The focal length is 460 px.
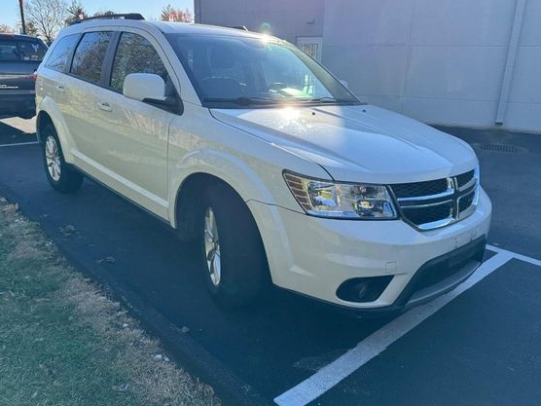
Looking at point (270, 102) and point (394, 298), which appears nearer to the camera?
point (394, 298)

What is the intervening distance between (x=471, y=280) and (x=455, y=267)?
1.09 m

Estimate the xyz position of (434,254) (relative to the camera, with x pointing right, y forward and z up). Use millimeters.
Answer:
(896, 2571, -282)

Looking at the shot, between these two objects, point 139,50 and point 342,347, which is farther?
point 139,50

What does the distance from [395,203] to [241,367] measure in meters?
1.26

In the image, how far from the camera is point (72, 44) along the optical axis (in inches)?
195

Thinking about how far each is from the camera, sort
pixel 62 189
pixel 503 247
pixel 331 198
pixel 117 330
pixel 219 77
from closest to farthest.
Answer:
pixel 331 198, pixel 117 330, pixel 219 77, pixel 503 247, pixel 62 189

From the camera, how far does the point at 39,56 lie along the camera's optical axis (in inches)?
390

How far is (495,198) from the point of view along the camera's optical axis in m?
6.26

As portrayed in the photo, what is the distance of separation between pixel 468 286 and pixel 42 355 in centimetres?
310

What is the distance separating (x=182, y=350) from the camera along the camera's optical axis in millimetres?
2718

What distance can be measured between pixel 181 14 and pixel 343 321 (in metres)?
45.6

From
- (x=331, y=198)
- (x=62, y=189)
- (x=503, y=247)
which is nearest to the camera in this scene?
(x=331, y=198)

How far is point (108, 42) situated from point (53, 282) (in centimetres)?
225

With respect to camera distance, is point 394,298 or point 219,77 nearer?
point 394,298

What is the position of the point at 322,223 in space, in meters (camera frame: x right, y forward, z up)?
(0.27, 2.42, -0.11)

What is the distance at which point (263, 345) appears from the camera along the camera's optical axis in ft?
9.42

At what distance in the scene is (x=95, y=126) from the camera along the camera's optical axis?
4.34 m

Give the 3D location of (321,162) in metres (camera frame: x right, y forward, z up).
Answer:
(0.27, 2.47, 0.22)

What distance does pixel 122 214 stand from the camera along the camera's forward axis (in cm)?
498

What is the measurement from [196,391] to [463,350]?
168 centimetres

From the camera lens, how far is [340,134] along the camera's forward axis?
2.88 m

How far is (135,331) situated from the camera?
9.53 ft
